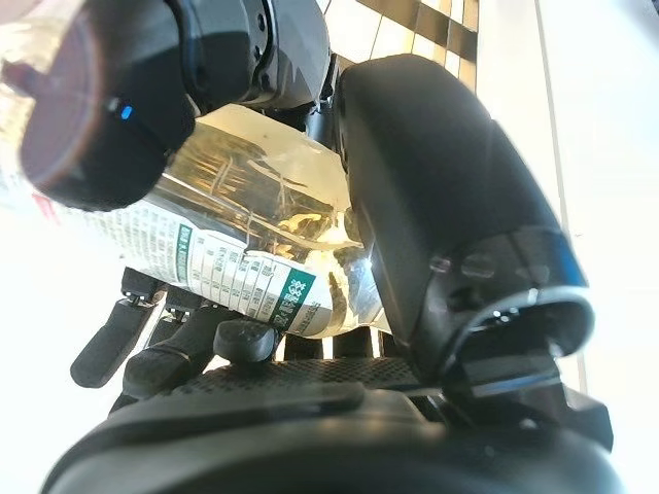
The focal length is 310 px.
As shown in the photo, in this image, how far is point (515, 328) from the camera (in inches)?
1.91

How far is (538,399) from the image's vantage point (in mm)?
47

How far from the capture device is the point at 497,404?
4.8cm

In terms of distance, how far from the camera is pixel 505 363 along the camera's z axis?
0.159 ft

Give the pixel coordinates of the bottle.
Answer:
(248, 205)
